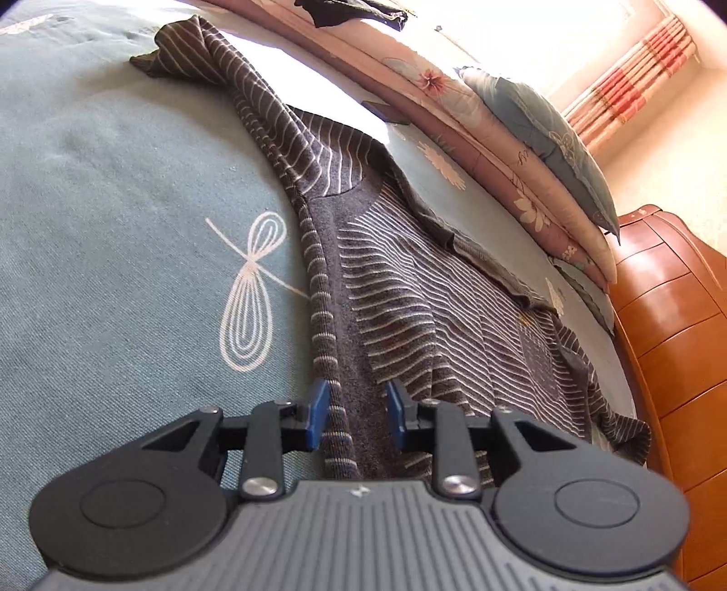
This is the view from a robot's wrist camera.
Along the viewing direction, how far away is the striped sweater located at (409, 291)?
Roughly 26 cm.
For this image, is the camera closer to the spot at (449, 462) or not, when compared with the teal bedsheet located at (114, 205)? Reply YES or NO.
YES
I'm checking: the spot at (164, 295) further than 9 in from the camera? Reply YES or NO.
NO
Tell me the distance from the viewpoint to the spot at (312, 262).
About 25 cm from the camera.
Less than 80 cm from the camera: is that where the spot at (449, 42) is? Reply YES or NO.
NO
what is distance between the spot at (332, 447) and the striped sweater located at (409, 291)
It's about 13 cm.
